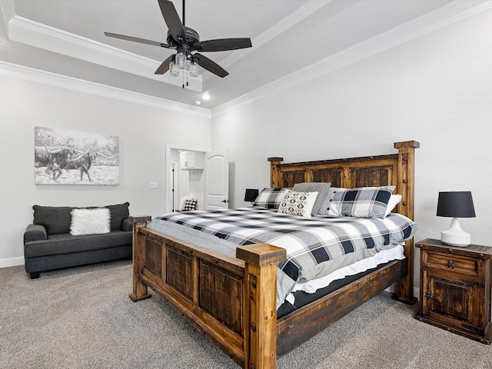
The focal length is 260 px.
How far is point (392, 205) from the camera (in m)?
2.614
